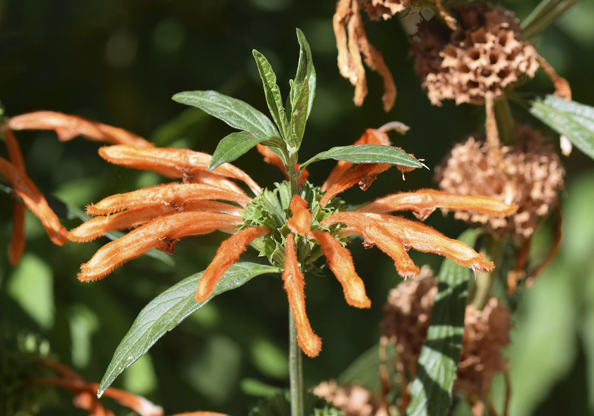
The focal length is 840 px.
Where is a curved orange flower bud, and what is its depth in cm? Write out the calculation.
Pixel: (142, 217)
Endpoints: (68, 231), (240, 208)
Apparent span = sqrt((240 - 68)^2 + (231 - 208)^2) = 174 px
True span: about 4.6 cm
Distance from the camera = focal length * true span / apparent span = 840 * 4.6 / 174 = 22.2 cm
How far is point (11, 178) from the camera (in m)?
0.271
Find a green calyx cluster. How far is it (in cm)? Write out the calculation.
Pixel: (279, 216)
Endpoints: (241, 227), (346, 208)
Apparent span = sqrt((346 - 241)^2 + (227 - 208)^2) = 107 px
True span: about 2.8 cm
Distance from the camera = focal length * true span / apparent span = 840 * 2.8 / 107 = 22.0 cm
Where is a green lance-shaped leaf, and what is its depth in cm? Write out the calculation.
Pixel: (172, 315)
Endpoints: (96, 392), (246, 261)
Apparent span = sqrt((246 - 96)^2 + (392 - 261)^2) = 199 px
True span: about 4.8 cm
Distance from the camera = focal length * true span / apparent span = 840 * 4.8 / 199 = 20.3 cm
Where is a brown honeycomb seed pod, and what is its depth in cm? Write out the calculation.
Pixel: (506, 181)
Endpoints: (435, 169), (561, 188)
Apparent span = sqrt((561 - 435)^2 + (188 - 169)^2) = 127 px
True span: about 4.2 cm
Distance from the camera = focal length * true span / apparent span = 840 * 4.2 / 127 = 27.8 cm
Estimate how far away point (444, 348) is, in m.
0.256
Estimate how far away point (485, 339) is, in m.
0.292
